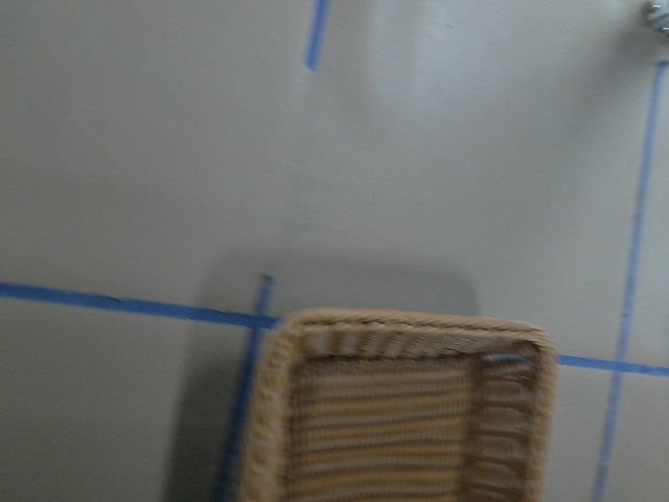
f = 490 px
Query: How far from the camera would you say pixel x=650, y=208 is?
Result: ~545 mm
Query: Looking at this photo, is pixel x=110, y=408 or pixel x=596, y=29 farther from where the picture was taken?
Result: pixel x=596, y=29
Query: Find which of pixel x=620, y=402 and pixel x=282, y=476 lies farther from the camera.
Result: pixel x=620, y=402
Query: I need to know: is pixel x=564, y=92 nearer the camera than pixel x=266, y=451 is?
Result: no
